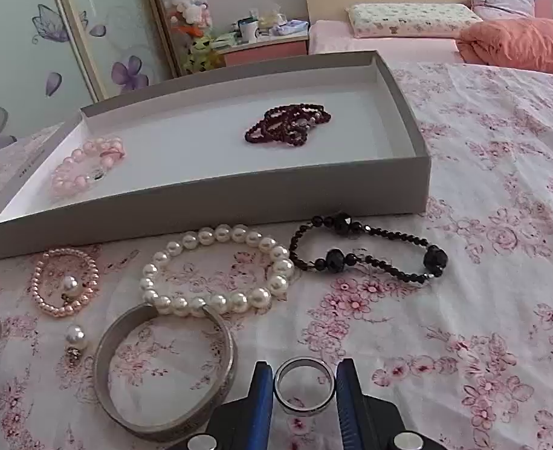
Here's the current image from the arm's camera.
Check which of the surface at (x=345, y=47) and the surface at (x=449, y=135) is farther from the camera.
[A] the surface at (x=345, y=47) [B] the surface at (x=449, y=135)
A

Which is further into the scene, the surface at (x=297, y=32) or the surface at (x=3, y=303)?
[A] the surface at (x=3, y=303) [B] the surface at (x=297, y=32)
B

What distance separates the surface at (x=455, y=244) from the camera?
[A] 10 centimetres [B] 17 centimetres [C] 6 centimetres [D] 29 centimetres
B

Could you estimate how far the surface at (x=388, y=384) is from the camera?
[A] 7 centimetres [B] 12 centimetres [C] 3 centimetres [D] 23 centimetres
B

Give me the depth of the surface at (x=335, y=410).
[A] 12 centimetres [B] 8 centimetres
A

